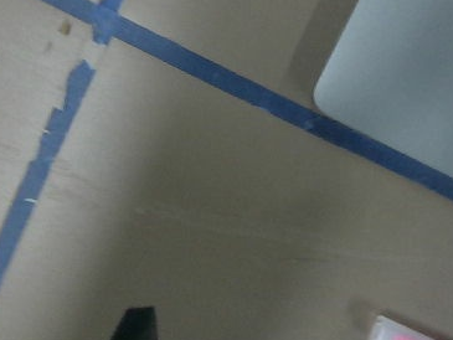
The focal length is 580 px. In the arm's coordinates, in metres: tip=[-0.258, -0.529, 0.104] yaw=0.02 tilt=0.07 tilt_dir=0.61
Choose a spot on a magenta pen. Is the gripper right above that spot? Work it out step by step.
Magenta pen: pixel (395, 339)
Going straight down, the gripper lands at: (296, 214)
Offset right in the image ≈ 0.046 m
Offset up in the image ≈ -0.061 m
Image right, in the arm's axes = (cos(yaw), sin(yaw)) = (cos(0.02), sin(0.02)) = (1.000, 0.020)
Image up, in the arm's axes = (-sin(yaw), cos(yaw)) = (-0.020, 1.000)
Move = offset right × image right + offset up × image up = 0.046 × (1.000, 0.020) + (-0.061) × (-0.020, 1.000) = (0.047, -0.060) m
New position = tip + move = (-0.258, -0.529) + (0.047, -0.060) = (-0.211, -0.589) m
Length of the move = √(0.047² + (-0.060)²) = 0.076 m
Lined up (within 0.02 m)? 0.076 ≥ 0.02, so no
